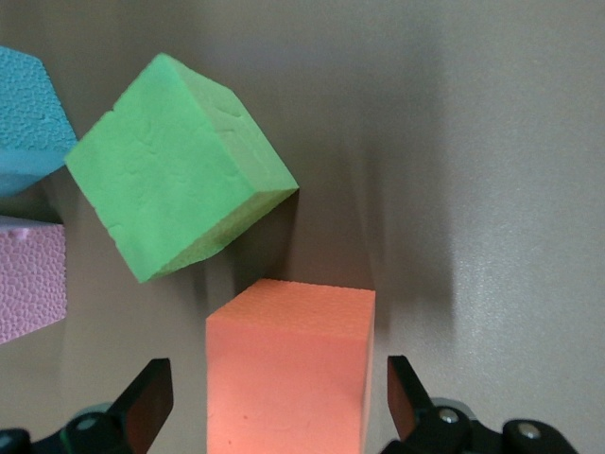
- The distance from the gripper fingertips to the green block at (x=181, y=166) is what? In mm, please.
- 95 mm
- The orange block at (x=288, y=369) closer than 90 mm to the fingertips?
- yes
